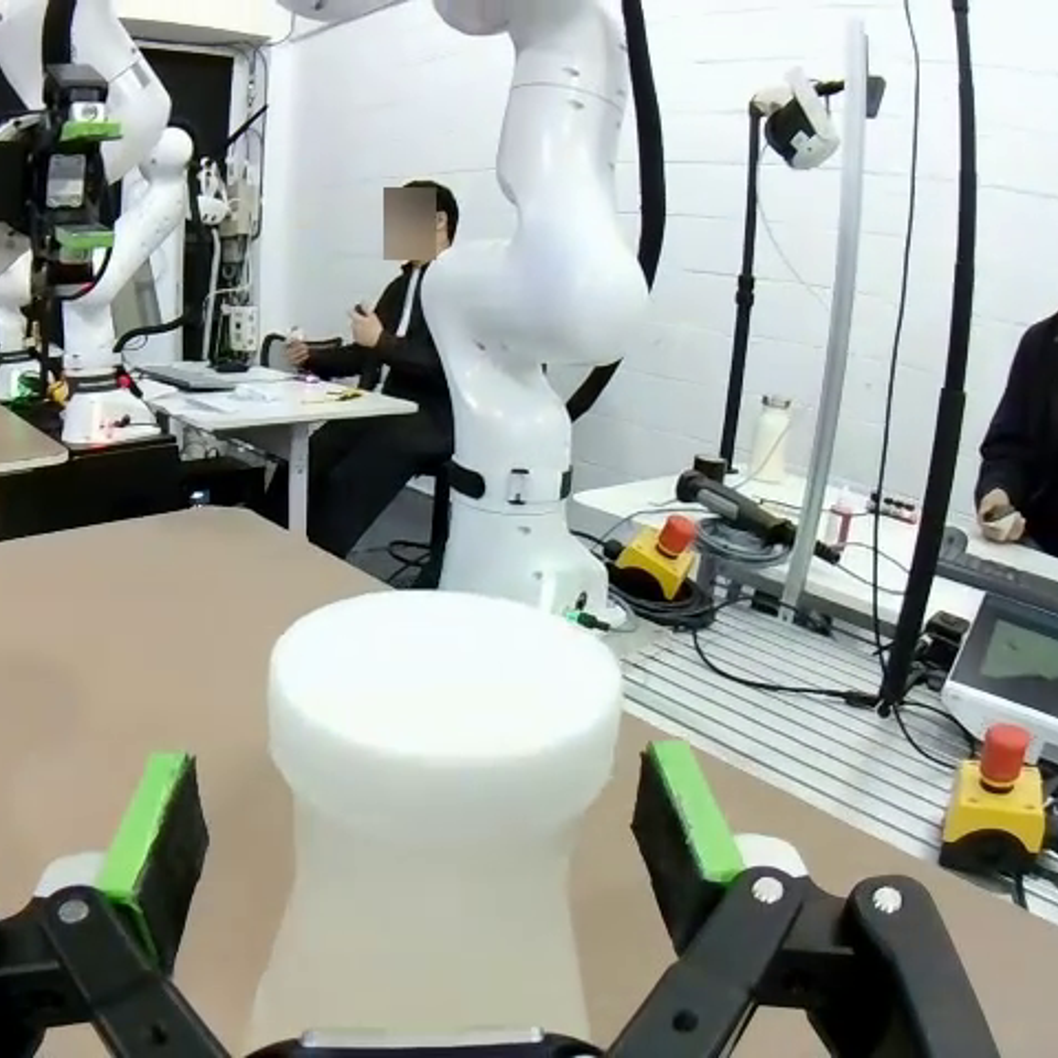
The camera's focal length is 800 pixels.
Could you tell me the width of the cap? 1.8 inches.
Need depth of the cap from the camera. 3.9 inches.
